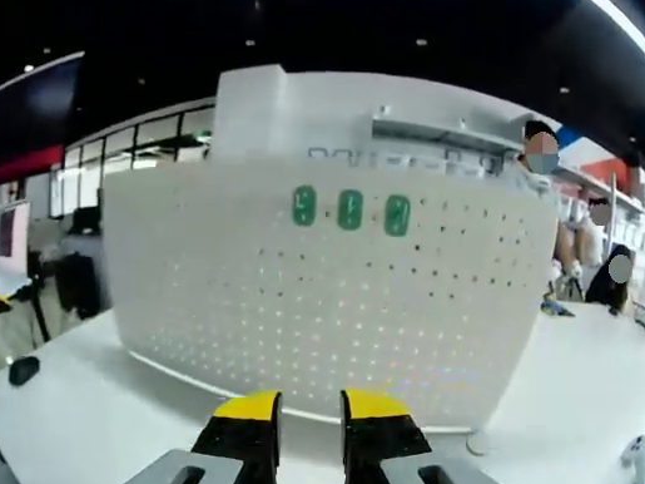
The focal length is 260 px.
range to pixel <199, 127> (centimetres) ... 337
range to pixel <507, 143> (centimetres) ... 190
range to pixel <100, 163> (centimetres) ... 361
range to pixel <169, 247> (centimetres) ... 34
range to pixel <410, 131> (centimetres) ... 219
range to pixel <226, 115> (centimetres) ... 257
